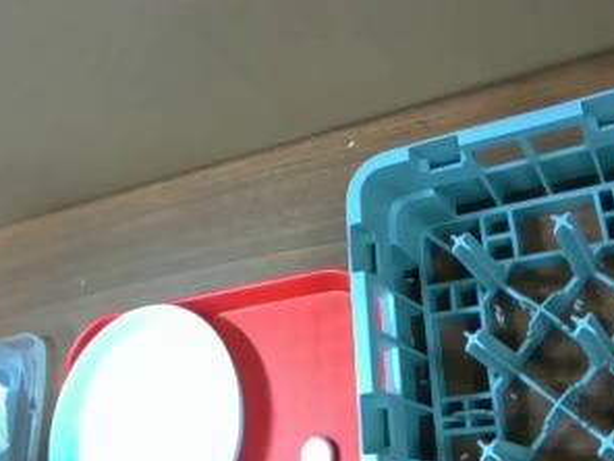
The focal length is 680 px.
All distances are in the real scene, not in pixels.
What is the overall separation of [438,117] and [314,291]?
0.521 ft

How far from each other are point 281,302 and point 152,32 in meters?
0.21

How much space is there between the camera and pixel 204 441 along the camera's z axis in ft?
1.63

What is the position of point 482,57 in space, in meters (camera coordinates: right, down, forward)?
(0.120, -0.118, 0.453)

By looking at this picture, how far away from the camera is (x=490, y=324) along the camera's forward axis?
0.42 metres

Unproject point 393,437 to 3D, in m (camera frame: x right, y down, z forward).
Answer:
(0.045, 0.107, 0.357)

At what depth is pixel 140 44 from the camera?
1.422 feet

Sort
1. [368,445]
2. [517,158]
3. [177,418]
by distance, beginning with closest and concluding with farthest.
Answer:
[368,445], [517,158], [177,418]

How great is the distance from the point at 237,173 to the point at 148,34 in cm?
17.9

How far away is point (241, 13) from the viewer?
1.339 feet

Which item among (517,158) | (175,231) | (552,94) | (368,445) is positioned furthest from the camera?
(175,231)

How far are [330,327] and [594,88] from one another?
0.24 meters

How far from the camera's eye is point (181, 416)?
516 mm

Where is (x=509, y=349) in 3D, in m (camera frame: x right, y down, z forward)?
(0.114, 0.067, 0.385)

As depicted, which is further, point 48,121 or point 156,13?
point 48,121

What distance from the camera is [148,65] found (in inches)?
17.94

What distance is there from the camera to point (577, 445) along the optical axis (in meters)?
0.38

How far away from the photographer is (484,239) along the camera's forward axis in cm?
43.3

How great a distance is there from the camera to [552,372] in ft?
1.30

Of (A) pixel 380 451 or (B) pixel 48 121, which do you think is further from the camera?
(B) pixel 48 121

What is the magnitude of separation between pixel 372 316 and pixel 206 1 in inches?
8.22

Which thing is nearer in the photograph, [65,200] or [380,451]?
[380,451]

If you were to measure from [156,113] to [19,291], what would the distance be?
276 mm
